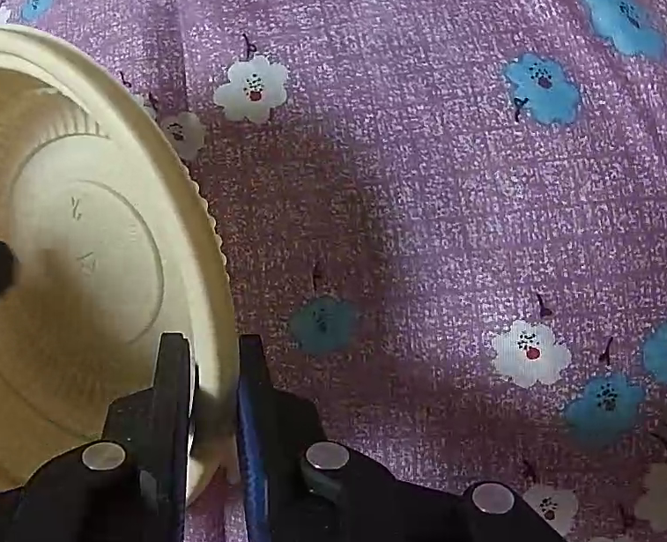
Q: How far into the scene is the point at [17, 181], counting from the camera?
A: 14.6 cm
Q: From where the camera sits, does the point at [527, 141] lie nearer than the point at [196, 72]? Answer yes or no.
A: yes
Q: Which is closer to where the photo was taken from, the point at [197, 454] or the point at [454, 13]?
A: the point at [197, 454]
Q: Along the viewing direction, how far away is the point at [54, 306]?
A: 15.7 cm
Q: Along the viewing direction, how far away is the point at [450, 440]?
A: 14.4 cm
